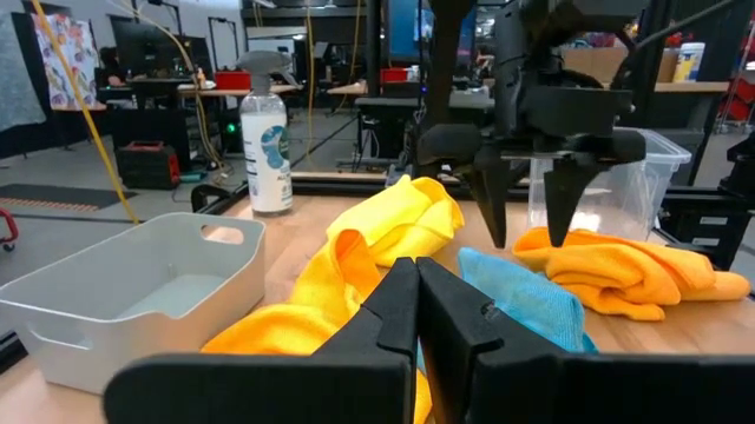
1. How much does the wrist need to advance for the fingertips to be even with the yellow towel located at (402,224)? Tell me briefly.
382 mm more.
2. How much further along its pointing direction must the tool tip go to reach the level of the orange microfiber towel located at (630,277)? Tell me briefly.
Roughly 243 mm ahead of the tips.
3. What's the forward offset of the cloth located at (531,298) from the fingertips along the tool axis? Answer in a sentence.
That'd be 173 mm.
4. lateral offset of the cloth located at (531,298) from the gripper fingers? Tell me briefly.
Something like 112 mm to the right.
5. Sideways distance, fingertips to the orange microfiber towel located at (630,277)? Tell me briefly.
Around 241 mm to the right.
